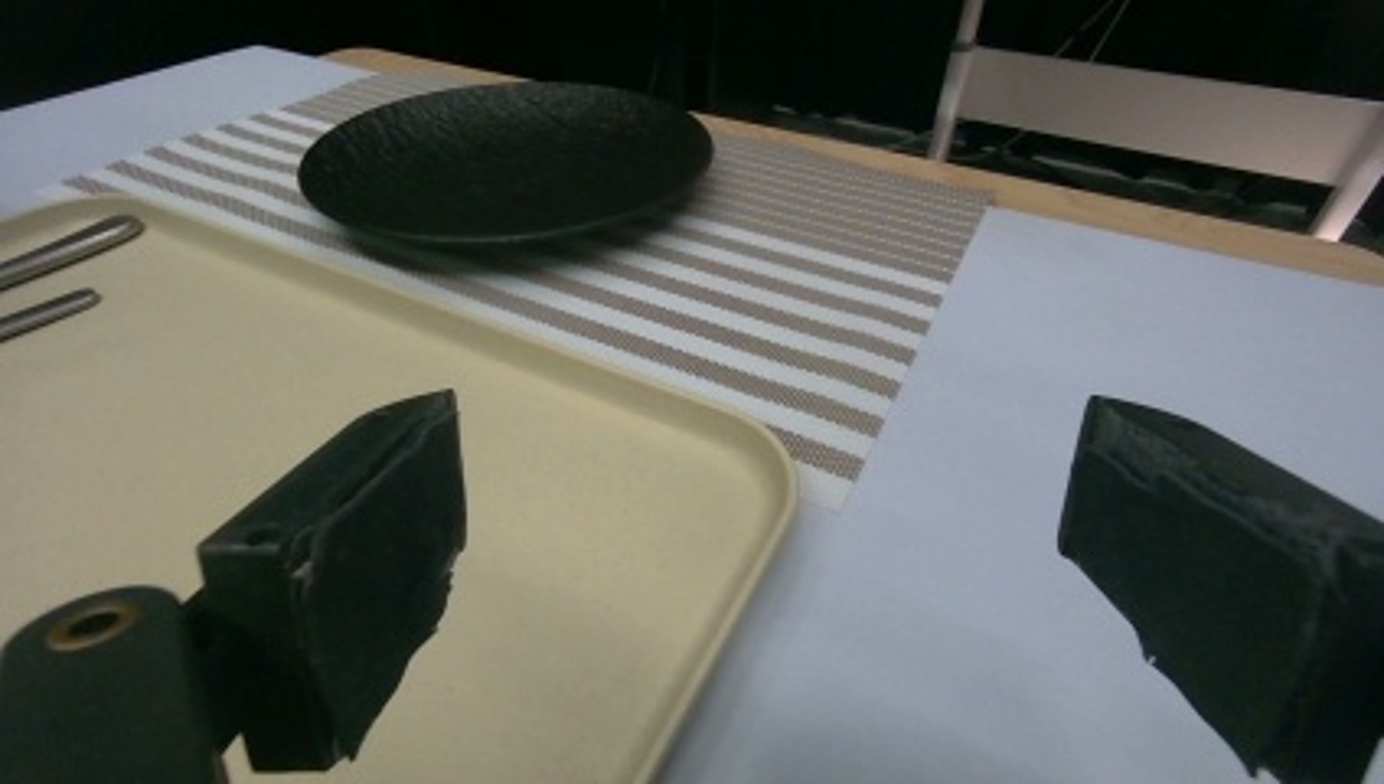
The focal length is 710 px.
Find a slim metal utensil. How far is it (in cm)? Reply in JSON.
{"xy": [119, 230], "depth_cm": 32.6}
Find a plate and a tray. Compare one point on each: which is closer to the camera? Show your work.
Plate: at (520, 161), depth ≈ 38.8 cm
Tray: at (174, 393), depth ≈ 24.7 cm
Depths: 24.7 < 38.8
Answer: tray
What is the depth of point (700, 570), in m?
0.20
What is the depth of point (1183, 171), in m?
1.83
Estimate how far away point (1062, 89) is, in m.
1.45
